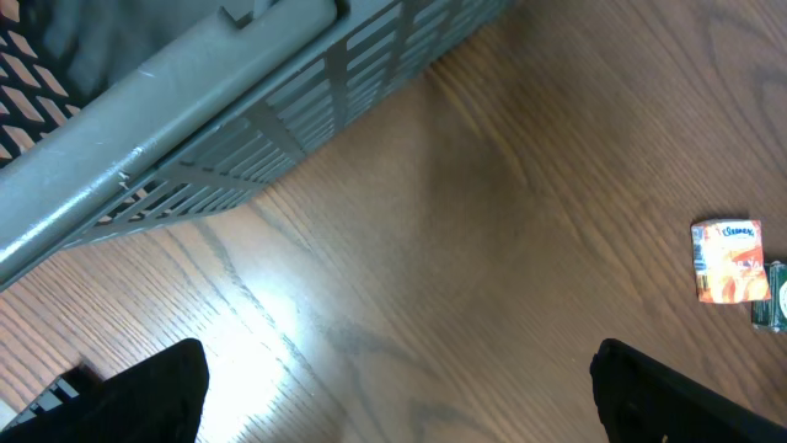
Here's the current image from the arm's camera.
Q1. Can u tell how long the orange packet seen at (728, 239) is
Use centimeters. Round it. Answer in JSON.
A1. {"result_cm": 7}

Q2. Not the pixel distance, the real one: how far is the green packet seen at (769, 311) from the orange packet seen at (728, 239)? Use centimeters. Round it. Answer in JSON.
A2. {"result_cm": 9}

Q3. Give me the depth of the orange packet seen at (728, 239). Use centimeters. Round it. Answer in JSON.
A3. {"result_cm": 35}

